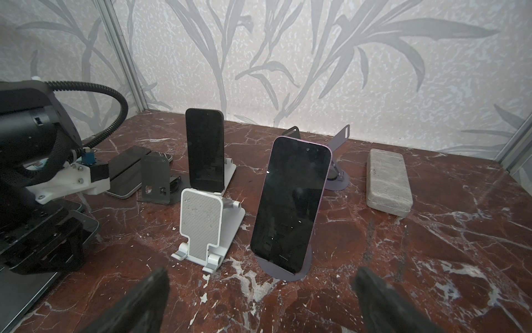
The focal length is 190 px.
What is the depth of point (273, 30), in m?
0.517
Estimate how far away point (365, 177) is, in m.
0.420
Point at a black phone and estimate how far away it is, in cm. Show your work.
Pixel: (300, 160)
Endpoints: (273, 263), (304, 141)
Apparent span = sqrt((304 - 273)^2 + (263 - 141)^2) = 126 px
Physical span ≈ 14.4 cm
Distance from the camera = focal length * physical span / apparent span = 190 * 14.4 / 126 = 21.7 cm
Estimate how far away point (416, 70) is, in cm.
45.7
